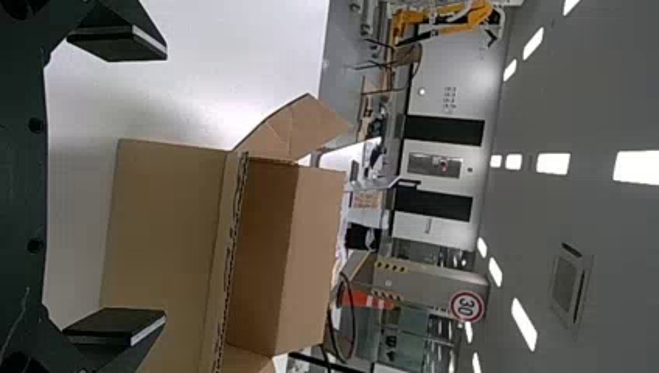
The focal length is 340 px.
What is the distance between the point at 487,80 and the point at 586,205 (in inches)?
265.07

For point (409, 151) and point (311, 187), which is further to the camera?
point (409, 151)

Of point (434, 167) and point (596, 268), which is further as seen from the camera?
point (434, 167)

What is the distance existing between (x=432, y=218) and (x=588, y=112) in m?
6.499

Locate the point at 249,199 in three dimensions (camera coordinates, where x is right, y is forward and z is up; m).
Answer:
(-0.090, 0.376, -0.016)

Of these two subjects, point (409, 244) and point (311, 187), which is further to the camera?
point (409, 244)

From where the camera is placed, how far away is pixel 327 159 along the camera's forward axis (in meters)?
1.197

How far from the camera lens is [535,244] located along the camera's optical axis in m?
5.109

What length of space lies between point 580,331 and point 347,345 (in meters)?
2.803

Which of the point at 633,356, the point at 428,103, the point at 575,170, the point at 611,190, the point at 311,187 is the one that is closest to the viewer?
the point at 311,187

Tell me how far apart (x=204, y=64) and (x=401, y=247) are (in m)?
10.731

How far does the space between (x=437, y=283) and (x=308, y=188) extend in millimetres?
8301

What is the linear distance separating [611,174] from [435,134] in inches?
269.55

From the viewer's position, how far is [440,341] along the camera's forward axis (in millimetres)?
10117

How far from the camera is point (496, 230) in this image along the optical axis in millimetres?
7734

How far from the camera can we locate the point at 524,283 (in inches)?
209.64

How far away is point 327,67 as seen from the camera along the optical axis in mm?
3239

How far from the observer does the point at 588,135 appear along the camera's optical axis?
3.880m

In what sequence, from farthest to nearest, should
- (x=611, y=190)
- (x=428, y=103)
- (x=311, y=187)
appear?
(x=428, y=103) → (x=611, y=190) → (x=311, y=187)

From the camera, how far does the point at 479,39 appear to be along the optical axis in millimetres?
9341

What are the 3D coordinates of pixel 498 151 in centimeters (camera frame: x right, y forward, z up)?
(447.4, 890.9, 90.0)

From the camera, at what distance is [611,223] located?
3139mm

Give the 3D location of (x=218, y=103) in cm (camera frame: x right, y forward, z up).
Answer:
(-13.3, 40.0, 9.8)
